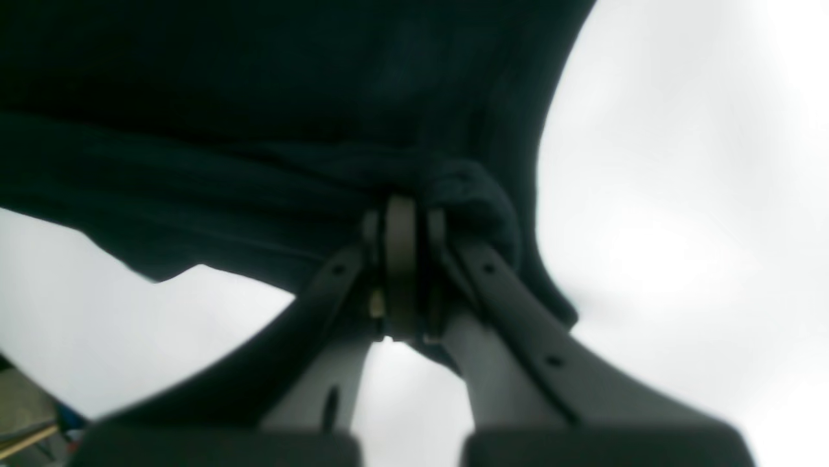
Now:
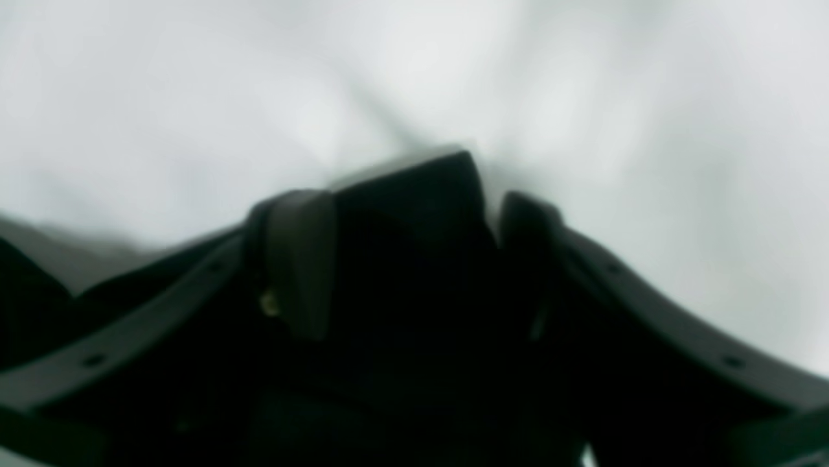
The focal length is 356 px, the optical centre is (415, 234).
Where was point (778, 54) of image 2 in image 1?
out of view
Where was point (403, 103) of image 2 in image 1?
out of view
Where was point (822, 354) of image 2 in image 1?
out of view
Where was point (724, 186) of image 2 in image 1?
out of view
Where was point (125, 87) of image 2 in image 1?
out of view
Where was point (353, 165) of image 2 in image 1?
out of view
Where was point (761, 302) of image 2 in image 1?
out of view
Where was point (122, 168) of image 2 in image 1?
out of view
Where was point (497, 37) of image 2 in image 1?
out of view
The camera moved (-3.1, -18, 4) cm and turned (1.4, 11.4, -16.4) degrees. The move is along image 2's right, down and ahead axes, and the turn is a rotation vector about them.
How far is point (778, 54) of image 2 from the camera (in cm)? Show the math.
In image 1: out of view, so can't triangulate
Estimated depth ≈ 12.6 cm
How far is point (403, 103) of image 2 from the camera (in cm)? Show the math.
In image 1: out of view, so can't triangulate
Estimated depth ≈ 14.2 cm
